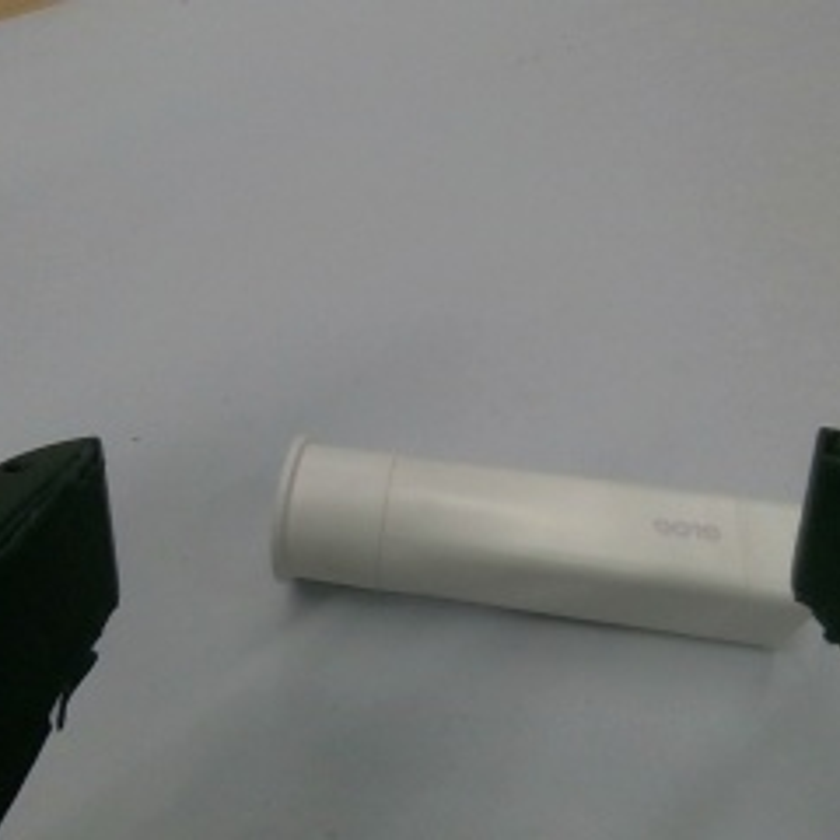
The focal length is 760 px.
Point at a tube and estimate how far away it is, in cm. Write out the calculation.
Location: (533, 540)
Endpoints: (534, 610), (552, 475)
Apparent size = sqrt((552 - 534)**2 + (610 - 475)**2) = 136 px
Physical size ~ 2.4 cm
Distance from the camera = focal length * physical size / apparent size = 760 * 2.4 / 136 = 13.4 cm
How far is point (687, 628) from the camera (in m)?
0.132
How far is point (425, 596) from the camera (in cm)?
14.0
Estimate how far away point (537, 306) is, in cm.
18.8
